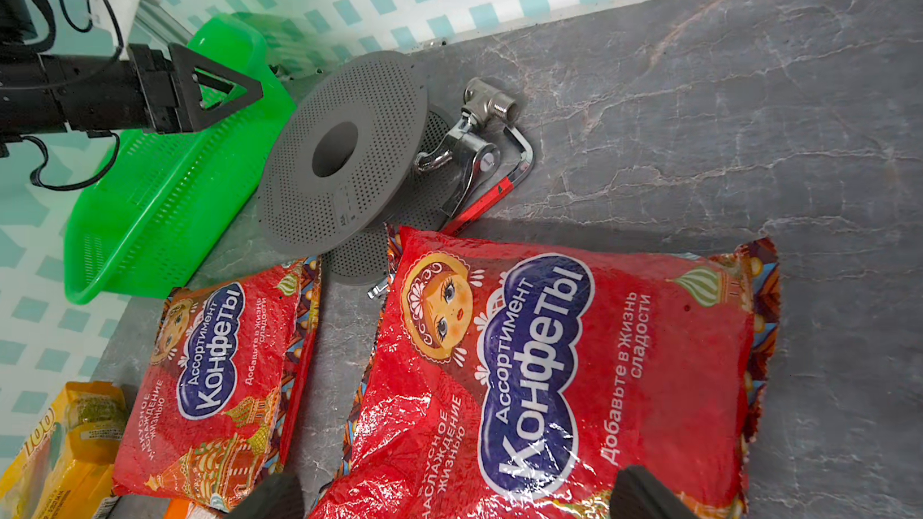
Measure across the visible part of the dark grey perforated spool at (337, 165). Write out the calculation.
Real size: about 19.4 cm
Edge pixels: (285, 253), (403, 55)
Apparent size = sqrt((403 - 285)^2 + (253 - 55)^2) = 230 px
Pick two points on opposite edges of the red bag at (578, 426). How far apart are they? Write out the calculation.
Real size: about 23.5 cm
Edge pixels: (358, 391), (746, 453)
Apparent size = sqrt((746 - 358)^2 + (453 - 391)^2) = 393 px
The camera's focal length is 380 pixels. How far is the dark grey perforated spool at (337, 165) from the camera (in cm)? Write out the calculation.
Distance = focal length * real size / apparent size = 380 * 19.4 / 230 = 32.1 cm
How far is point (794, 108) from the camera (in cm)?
23.2
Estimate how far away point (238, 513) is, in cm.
8.2
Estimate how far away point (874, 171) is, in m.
0.20
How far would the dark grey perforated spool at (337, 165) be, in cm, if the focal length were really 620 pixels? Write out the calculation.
Distance = focal length * real size / apparent size = 620 * 19.4 / 230 = 52.3 cm
